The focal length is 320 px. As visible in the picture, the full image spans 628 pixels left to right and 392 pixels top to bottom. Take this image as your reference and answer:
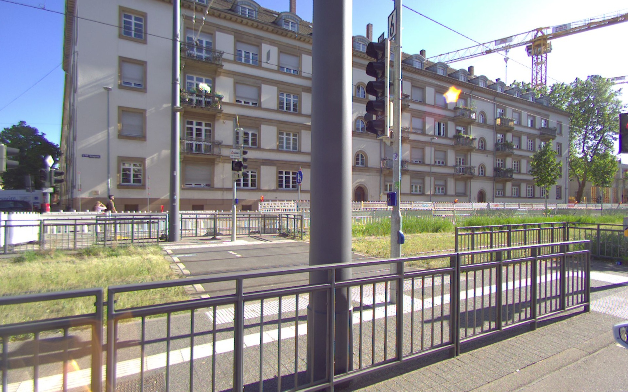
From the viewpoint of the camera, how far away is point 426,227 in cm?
1694

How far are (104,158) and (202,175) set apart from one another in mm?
6087

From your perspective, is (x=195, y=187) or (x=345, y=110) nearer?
(x=345, y=110)

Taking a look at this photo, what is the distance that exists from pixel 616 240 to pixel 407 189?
25.3 meters

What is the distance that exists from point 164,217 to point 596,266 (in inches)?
517

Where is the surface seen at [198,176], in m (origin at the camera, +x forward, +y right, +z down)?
(23.70, -8.72, -1.53)

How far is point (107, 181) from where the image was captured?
20656 millimetres

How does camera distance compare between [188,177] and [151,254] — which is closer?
[151,254]

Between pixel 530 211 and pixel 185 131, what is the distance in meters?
27.3

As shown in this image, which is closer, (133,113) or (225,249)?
(225,249)

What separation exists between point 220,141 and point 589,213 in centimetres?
2921

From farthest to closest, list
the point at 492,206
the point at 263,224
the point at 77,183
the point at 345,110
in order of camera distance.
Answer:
the point at 492,206
the point at 77,183
the point at 263,224
the point at 345,110

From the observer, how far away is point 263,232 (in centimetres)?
1477

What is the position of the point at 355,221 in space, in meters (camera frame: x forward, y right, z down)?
(15.11, 1.83, 1.07)

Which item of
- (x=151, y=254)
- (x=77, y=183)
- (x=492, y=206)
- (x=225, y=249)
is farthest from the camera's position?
(x=492, y=206)

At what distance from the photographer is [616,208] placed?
3420 centimetres

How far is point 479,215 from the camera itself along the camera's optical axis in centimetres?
1814

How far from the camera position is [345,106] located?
100 inches

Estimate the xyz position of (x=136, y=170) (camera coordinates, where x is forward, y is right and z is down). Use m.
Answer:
(25.86, -14.46, -2.17)

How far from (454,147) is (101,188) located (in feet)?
113

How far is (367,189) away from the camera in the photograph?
103 feet

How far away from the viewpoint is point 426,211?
19337 millimetres

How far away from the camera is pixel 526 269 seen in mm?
7118
